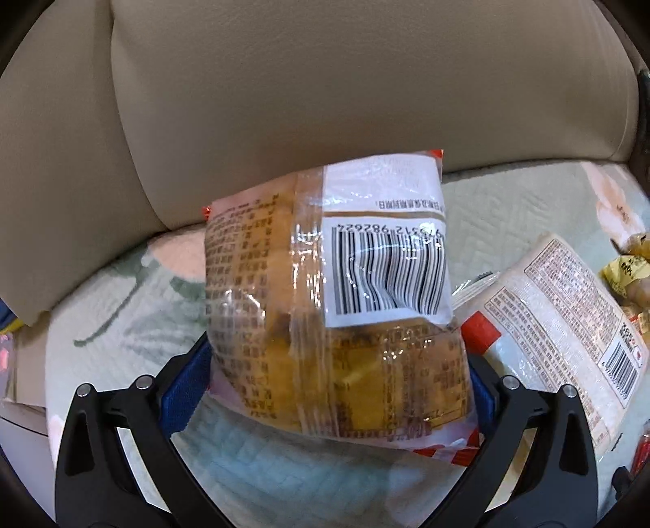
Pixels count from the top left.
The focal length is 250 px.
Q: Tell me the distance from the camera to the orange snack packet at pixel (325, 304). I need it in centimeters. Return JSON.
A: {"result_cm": 6.7}
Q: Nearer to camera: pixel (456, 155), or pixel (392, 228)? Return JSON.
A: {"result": "pixel (392, 228)"}
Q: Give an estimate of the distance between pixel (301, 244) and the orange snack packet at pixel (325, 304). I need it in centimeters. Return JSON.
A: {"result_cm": 1.9}
